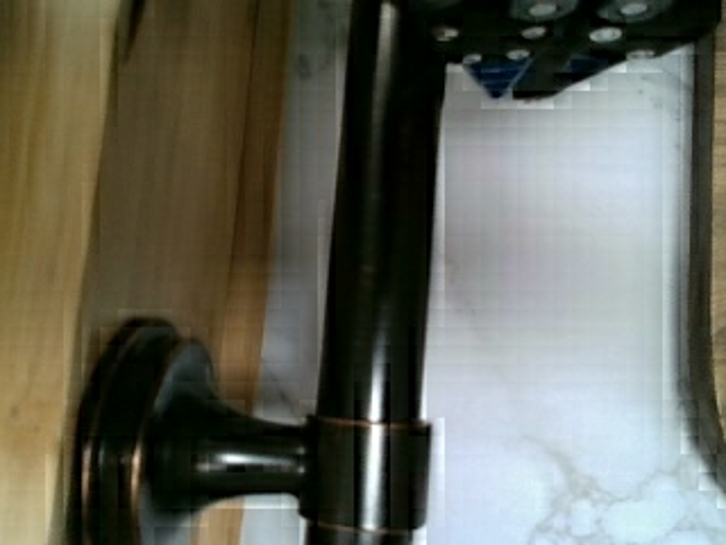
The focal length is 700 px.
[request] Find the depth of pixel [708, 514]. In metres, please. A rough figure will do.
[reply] 0.20 metres
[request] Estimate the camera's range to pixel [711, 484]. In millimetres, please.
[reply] 201 millimetres
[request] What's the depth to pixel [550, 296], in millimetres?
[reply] 211 millimetres
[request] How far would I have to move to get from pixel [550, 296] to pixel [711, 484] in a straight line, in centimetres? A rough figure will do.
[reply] 7 centimetres
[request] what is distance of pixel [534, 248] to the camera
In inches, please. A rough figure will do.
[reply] 8 inches
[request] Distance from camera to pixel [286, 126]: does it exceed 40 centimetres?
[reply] no
